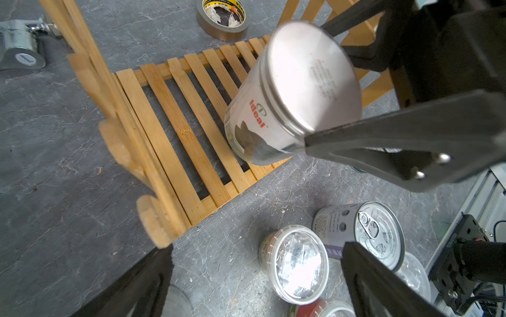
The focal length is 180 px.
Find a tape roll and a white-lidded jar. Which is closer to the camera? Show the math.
Tape roll: pixel (225, 33), depth ≈ 31.8 cm
White-lidded jar: pixel (292, 253), depth ≈ 18.9 cm
Compare the depths: 18.9 < 31.8
Closer: white-lidded jar
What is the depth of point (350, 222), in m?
0.21
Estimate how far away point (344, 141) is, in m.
0.10
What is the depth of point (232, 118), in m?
0.17
